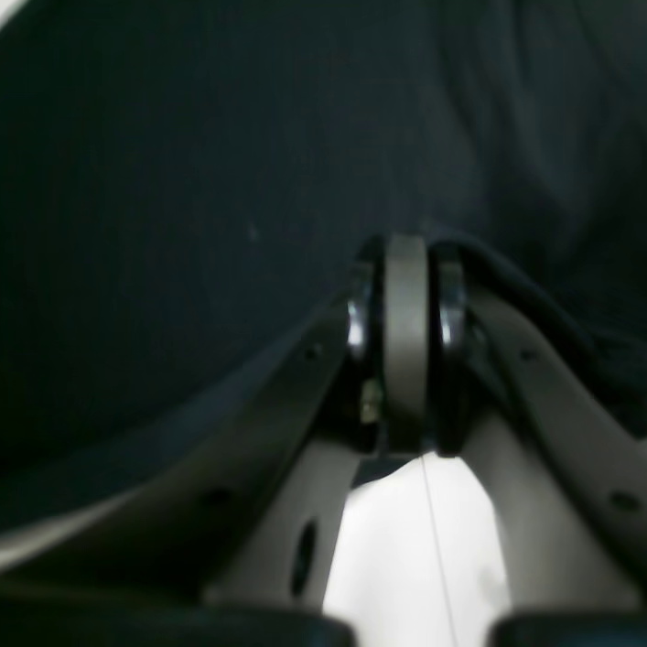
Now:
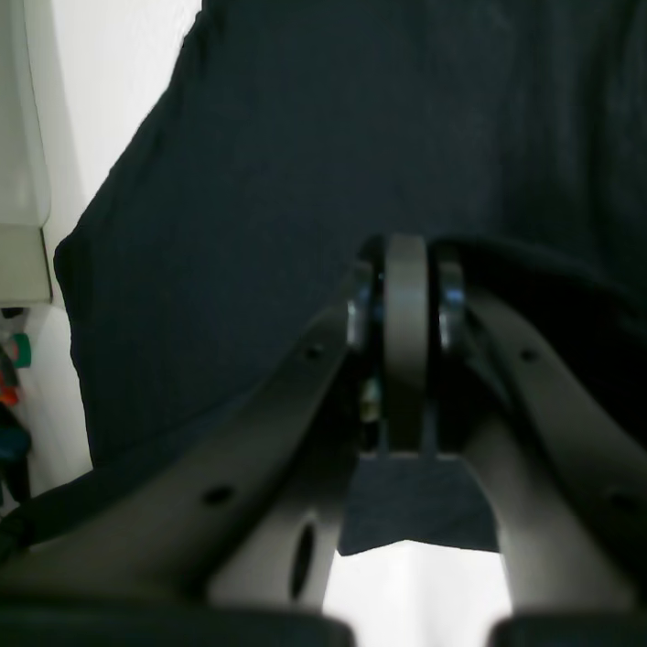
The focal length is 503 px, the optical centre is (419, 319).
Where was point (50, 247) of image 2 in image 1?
out of view
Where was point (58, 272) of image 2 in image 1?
out of view
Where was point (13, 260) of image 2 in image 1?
out of view
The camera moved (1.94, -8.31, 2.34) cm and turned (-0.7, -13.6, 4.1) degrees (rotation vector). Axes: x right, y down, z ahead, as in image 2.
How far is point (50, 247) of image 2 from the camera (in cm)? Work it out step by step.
Match in image 1: out of view, so can't triangulate
Estimated depth ≈ 64.0 cm
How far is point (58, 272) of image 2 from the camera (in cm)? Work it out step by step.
Match in image 1: out of view, so can't triangulate
Estimated depth ≈ 61.1 cm
